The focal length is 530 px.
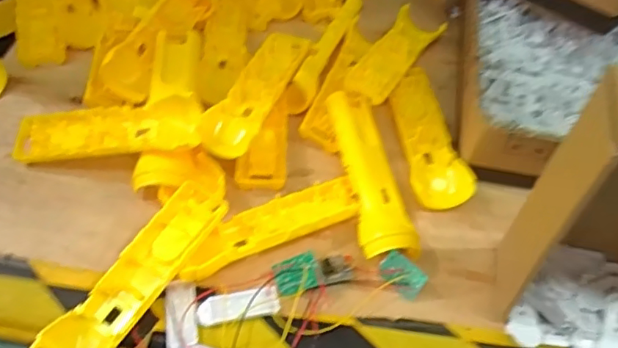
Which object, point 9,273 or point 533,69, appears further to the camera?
point 533,69

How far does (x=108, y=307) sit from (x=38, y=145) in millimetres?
167

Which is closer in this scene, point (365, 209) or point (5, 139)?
point (365, 209)

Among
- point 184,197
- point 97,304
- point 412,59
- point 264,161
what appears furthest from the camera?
point 412,59

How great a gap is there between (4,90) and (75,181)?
13.2 cm

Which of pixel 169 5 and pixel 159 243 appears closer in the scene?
pixel 159 243

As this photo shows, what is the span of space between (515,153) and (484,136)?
27 millimetres

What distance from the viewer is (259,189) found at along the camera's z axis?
46.3 cm

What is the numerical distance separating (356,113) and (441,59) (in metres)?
0.180

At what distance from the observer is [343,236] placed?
0.441 meters

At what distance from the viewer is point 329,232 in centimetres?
44.3

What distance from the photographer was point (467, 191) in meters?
0.450

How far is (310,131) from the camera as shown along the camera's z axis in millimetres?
484

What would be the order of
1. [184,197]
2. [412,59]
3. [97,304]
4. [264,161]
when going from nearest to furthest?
1. [97,304]
2. [184,197]
3. [264,161]
4. [412,59]

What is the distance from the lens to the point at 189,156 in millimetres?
452

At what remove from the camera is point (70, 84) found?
54.1cm

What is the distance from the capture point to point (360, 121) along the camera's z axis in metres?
0.470

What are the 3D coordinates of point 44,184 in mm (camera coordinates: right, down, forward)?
(-227, 9, 452)

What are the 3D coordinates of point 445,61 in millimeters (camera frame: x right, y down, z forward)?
(153, -127, 594)

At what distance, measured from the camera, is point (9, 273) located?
404 millimetres

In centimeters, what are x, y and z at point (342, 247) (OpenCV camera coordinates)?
(2.7, 6.1, 43.4)

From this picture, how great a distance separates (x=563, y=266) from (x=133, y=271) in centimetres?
32.5

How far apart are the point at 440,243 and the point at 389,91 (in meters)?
0.154
